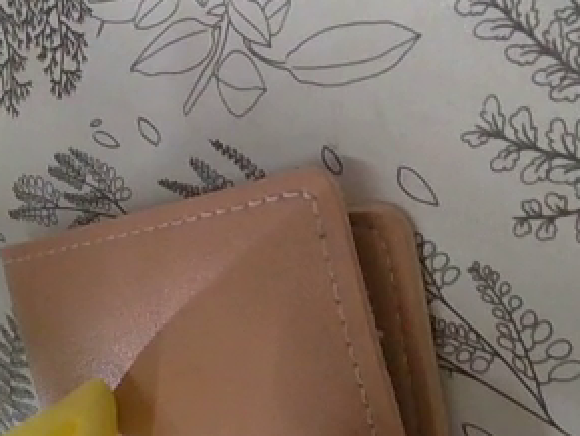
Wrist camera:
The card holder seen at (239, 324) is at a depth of 11.8 centimetres.
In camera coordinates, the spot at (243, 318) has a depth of 11.7 centimetres.
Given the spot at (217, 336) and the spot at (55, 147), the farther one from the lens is the spot at (55, 147).
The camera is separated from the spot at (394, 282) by 11.1 centimetres.
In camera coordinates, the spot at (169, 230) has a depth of 12.1 centimetres.
